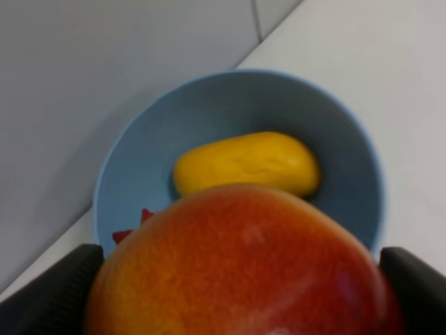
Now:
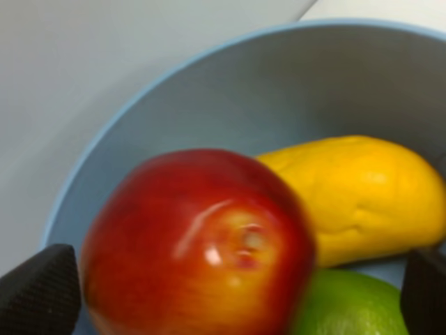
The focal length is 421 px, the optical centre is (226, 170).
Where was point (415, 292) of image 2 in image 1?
on the gripper
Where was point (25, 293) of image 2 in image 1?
on the gripper
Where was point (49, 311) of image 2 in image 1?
on the gripper
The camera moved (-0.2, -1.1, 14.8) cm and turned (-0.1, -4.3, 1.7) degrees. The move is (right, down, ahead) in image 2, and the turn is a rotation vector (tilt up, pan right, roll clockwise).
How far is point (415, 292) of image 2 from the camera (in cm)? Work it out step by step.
Match in image 1: it moves with the camera, so can't triangulate
Depth by eye ~ 11.5 cm
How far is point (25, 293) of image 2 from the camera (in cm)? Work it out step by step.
Match in image 1: it moves with the camera, so can't triangulate
Depth by eye ~ 9.5 cm
